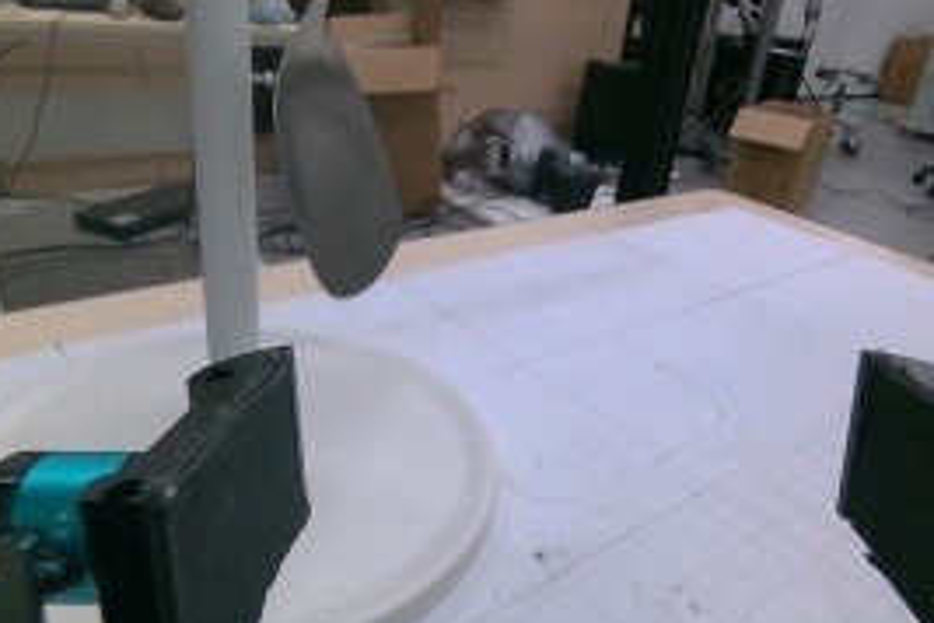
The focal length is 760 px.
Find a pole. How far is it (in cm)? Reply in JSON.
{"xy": [222, 148], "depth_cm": 24.4}
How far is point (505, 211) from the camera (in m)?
2.50
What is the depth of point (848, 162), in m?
3.96
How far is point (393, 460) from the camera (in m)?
0.32
